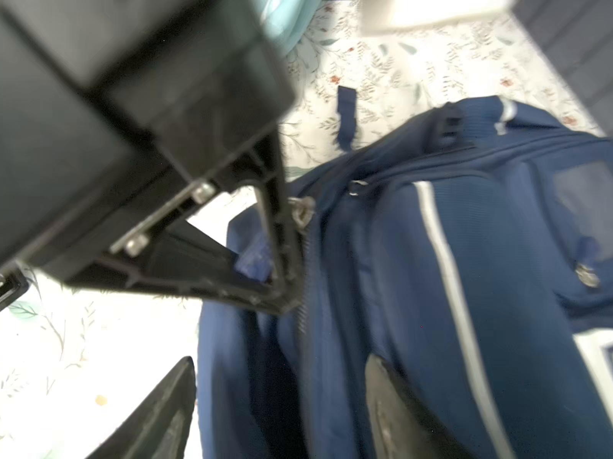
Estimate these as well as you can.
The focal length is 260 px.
Question: Which is closer: the surface at 518,20, the surface at 490,88?
Answer: The surface at 490,88.

Question: Which object has the greater depth, the surface at 57,295 or the surface at 376,211?
Answer: The surface at 57,295.

Question: How far off is the surface at 9,299 from whoever took this picture? [meters]
Answer: Roughly 0.190 m.

Question: If you stretched a string from the surface at 113,385 straight to the surface at 490,88, how long would it be? [meters]
Answer: Roughly 0.534 m.

Question: I want to know how far the surface at 113,385 is from the camera. [meters]
Answer: Roughly 0.189 m.

Question: From this vantage point, how far off is the surface at 544,34? [meters]
Answer: Roughly 0.459 m.

